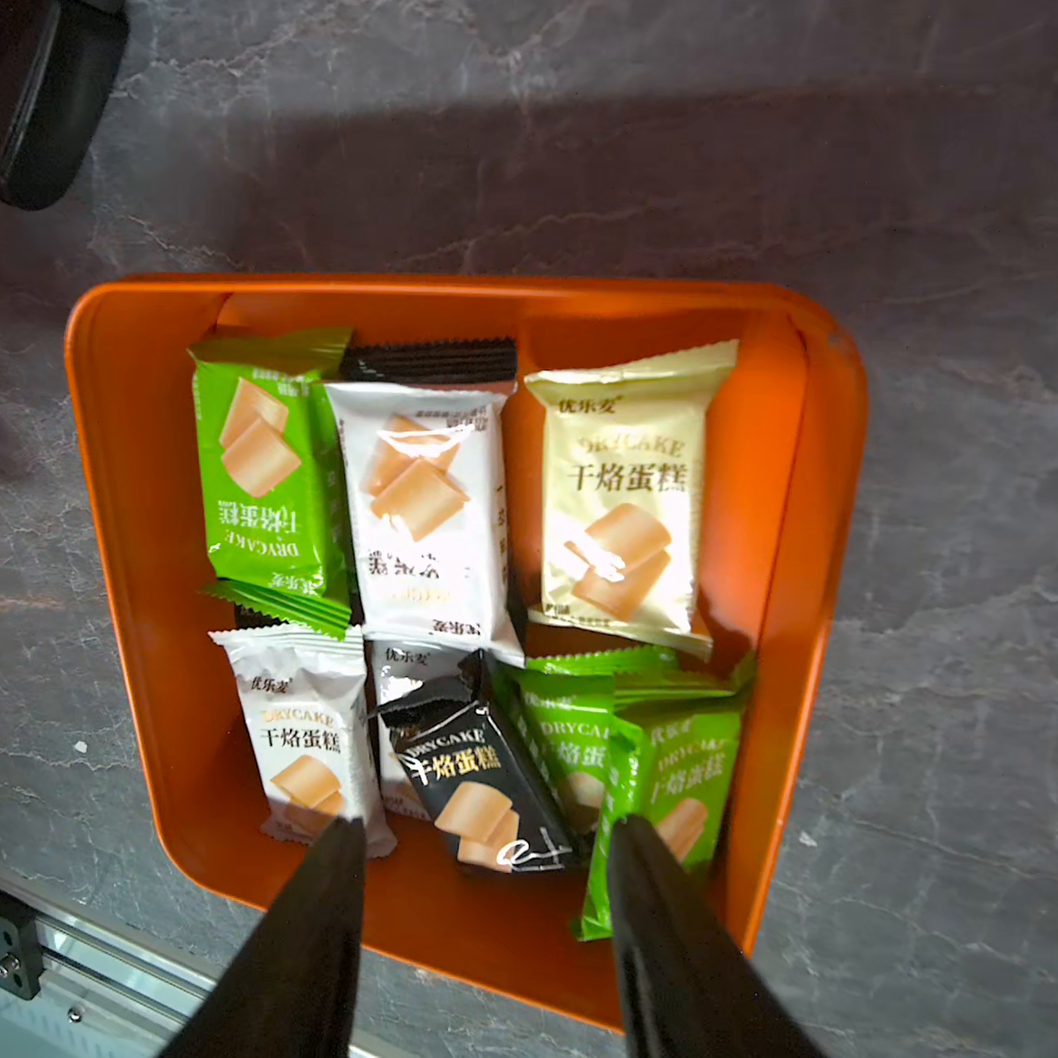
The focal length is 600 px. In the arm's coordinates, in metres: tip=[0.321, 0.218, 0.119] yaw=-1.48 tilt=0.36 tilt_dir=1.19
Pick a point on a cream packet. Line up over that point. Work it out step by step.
Cream packet: pixel (627, 416)
Going straight down, the gripper lands at: (578, 609)
Error right in the image ≈ 0.010 m
Error up in the image ≈ 0.053 m
Image right, in the arm's axes = (cos(yaw), sin(yaw)) = (cos(-1.48), sin(-1.48)) = (0.091, -0.996)
Image up, in the arm's axes = (-sin(yaw), cos(yaw)) = (0.996, 0.091)
Move = error right · image right + error up · image up = 0.010 · (0.091, -0.996) + 0.053 · (0.996, 0.091) = (0.054, -0.005) m
Goal = tip + move = (0.321, 0.218) + (0.054, -0.005) = (0.375, 0.213) m
Length of the move = √(0.054² + (-0.005)²) = 0.054 m
Lined up to begin with (within 0.02 m)? 0.054 ≥ 0.02, so no
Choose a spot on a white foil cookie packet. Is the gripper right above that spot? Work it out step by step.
White foil cookie packet: pixel (298, 670)
Going straight down, the gripper lands at: (578, 609)
Error right in the image ≈ -0.091 m
Error up in the image ≈ -0.031 m
Image right, in the arm's axes = (cos(yaw), sin(yaw)) = (cos(-1.48), sin(-1.48)) = (0.091, -0.996)
Image up, in the arm's axes = (-sin(yaw), cos(yaw)) = (0.996, 0.091)
Move = error right · image right + error up · image up = -0.091 · (0.091, -0.996) + (-0.031) · (0.996, 0.091) = (-0.039, 0.088) m
Goal = tip + move = (0.321, 0.218) + (-0.039, 0.088) = (0.282, 0.306) m
Length of the move = √((-0.039)² + 0.088²) = 0.096 m
Lined up (within 0.02 m)? 0.096 ≥ 0.02, so no
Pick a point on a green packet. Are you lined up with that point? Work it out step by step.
Green packet: pixel (263, 406)
Going straight down, the gripper lands at: (578, 609)
Error right in the image ≈ -0.091 m
Error up in the image ≈ 0.053 m
Image right, in the arm's axes = (cos(yaw), sin(yaw)) = (cos(-1.48), sin(-1.48)) = (0.091, -0.996)
Image up, in the arm's axes = (-sin(yaw), cos(yaw)) = (0.996, 0.091)
Move = error right · image right + error up · image up = -0.091 · (0.091, -0.996) + 0.053 · (0.996, 0.091) = (0.045, 0.095) m
Goal = tip + move = (0.321, 0.218) + (0.045, 0.095) = (0.366, 0.313) m
Length of the move = √(0.045² + 0.095²) = 0.105 m
Lined up (within 0.02 m)? 0.105 ≥ 0.02, so no
